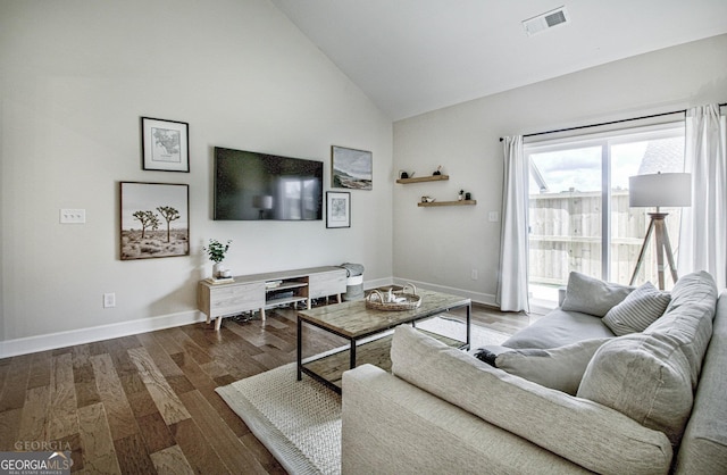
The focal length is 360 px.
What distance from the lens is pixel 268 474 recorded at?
1.63 m

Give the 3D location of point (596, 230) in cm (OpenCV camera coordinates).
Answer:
(253, -8, 387)

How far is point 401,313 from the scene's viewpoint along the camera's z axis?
255 centimetres

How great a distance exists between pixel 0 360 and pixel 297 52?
4317 mm

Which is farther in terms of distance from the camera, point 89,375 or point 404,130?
point 404,130

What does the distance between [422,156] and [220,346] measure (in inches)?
148

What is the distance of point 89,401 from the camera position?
2.23m

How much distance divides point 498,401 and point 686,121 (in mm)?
3677

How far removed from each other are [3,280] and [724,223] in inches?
236

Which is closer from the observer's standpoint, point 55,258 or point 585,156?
point 55,258

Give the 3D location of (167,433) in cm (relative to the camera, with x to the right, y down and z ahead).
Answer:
(-105, 105, 191)

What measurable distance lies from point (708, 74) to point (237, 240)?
483 cm

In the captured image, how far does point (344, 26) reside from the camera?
169 inches

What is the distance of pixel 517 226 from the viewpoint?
4207 millimetres

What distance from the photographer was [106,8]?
3.27m

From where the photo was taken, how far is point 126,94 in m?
3.38

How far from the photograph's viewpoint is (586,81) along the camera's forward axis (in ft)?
12.3

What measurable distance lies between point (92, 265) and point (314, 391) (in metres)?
2.46

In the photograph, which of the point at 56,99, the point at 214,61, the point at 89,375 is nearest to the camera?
the point at 89,375

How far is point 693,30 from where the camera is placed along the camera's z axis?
3094 millimetres

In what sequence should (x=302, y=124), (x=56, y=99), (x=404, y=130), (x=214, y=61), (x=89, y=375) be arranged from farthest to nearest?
(x=404, y=130) > (x=302, y=124) > (x=214, y=61) > (x=56, y=99) > (x=89, y=375)

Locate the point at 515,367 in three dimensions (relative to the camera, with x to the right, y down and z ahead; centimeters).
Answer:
(49, 42, 116)

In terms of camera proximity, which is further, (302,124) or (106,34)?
(302,124)
